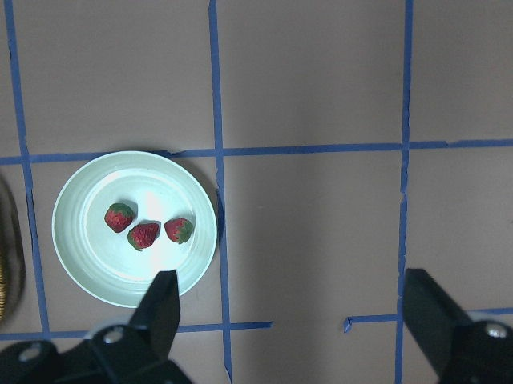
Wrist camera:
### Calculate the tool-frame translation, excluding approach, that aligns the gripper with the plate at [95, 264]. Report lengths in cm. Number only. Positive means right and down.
(-23.0, 11.8)

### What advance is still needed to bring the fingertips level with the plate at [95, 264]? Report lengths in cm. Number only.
29.2

